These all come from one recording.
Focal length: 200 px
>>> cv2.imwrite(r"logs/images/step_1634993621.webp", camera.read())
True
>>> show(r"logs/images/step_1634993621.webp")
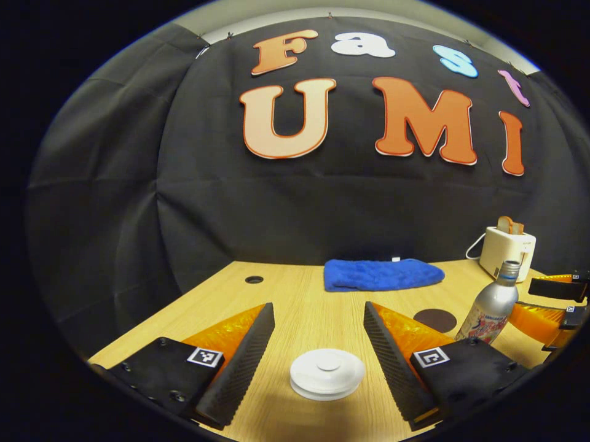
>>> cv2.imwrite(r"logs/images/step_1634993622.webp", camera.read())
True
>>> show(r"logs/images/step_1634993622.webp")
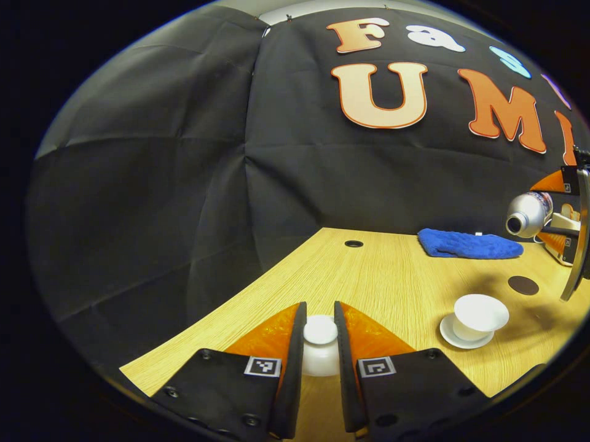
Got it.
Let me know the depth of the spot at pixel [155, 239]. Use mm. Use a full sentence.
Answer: In this image, the depth of the spot at pixel [155, 239] is roughly 354 mm.
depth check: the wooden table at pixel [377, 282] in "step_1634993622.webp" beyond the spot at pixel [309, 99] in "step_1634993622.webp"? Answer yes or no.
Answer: No.
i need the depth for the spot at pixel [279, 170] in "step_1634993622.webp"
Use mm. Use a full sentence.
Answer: The depth of the spot at pixel [279, 170] in "step_1634993622.webp" is 658 mm.
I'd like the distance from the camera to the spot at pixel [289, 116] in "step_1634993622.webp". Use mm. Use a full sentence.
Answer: The estimated depth of the spot at pixel [289, 116] in "step_1634993622.webp" from the camera is 583 mm.
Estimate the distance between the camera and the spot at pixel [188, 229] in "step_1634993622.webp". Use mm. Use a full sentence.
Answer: From where the picture was taken, the spot at pixel [188, 229] in "step_1634993622.webp" is about 443 mm away.
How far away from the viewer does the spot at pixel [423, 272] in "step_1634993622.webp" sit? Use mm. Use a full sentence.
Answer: The distance between the lens and the spot at pixel [423, 272] in "step_1634993622.webp" is 346 mm.
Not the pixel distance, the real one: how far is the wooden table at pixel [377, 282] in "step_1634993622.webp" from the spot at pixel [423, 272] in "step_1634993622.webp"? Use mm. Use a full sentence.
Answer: As the crow flies, the wooden table at pixel [377, 282] in "step_1634993622.webp" to the spot at pixel [423, 272] in "step_1634993622.webp" is 121 mm.
